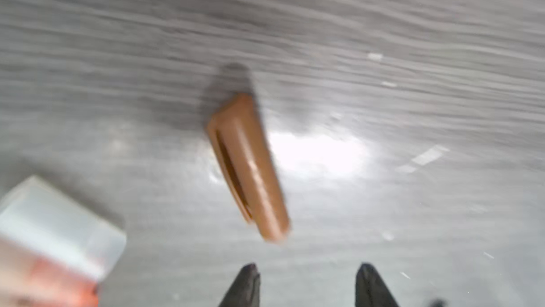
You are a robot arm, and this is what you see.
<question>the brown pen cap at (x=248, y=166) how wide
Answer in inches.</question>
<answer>Something like 0.7 in.</answer>
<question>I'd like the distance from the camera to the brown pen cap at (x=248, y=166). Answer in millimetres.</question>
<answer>Its depth is about 98 mm.</answer>
